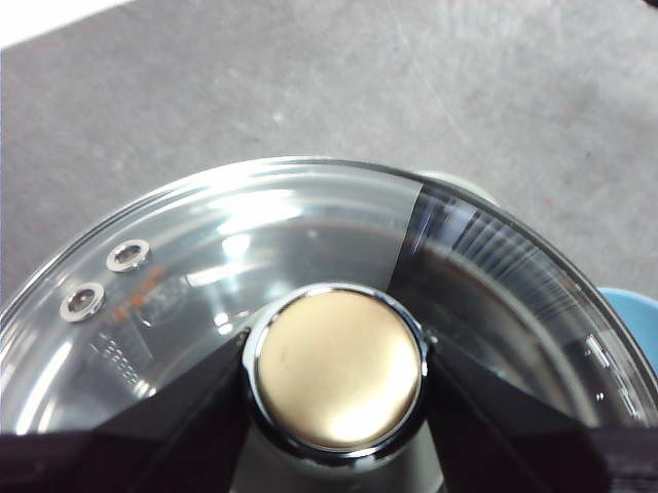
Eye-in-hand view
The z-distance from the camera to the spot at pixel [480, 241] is 18cm.
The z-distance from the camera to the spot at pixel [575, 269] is 16cm.
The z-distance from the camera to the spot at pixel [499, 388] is 9cm.
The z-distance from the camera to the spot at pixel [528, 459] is 7cm.
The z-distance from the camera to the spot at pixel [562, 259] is 17cm.
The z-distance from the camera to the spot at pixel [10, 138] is 42cm.
